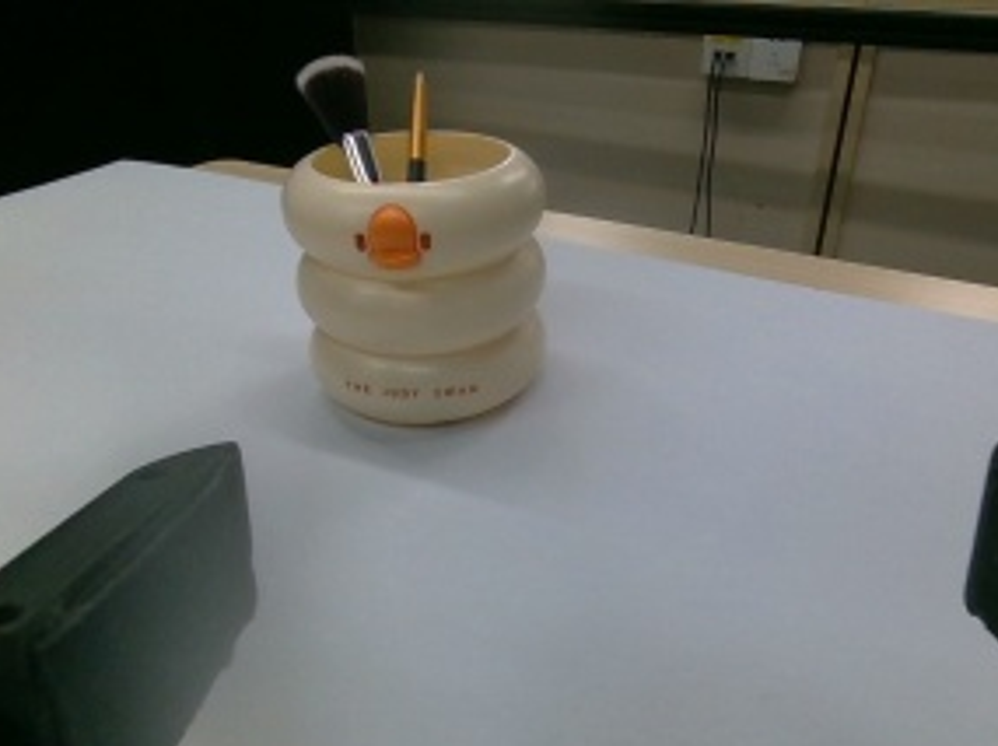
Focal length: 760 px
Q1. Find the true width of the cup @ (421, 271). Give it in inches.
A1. 3.8

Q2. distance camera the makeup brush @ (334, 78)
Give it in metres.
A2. 0.300

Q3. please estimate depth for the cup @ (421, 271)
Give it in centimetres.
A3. 27.0

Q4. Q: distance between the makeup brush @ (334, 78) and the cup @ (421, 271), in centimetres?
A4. 9.7

